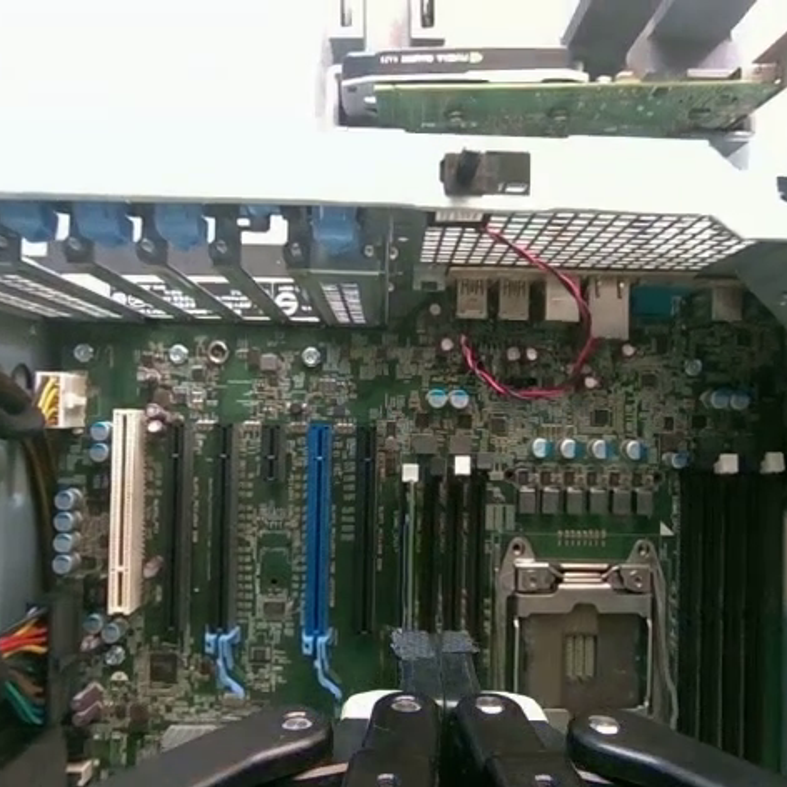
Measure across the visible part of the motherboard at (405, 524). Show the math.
Actual size ≈ 27.2 cm
Edges: (58, 552), (679, 502)
Size in the image = √((679 - 58)² + (552 - 502)²) = 623 px
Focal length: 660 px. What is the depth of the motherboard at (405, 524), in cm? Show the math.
Distance from the camera = focal length × actual size / size in the image = 660 × 27.2 / 623 = 28.8 cm
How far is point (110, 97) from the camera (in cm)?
30.3
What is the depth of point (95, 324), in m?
0.29
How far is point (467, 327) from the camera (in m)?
0.29
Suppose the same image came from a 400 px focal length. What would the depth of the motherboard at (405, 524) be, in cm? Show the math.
Distance from the camera = focal length × actual size / size in the image = 400 × 27.2 / 623 = 17.5 cm
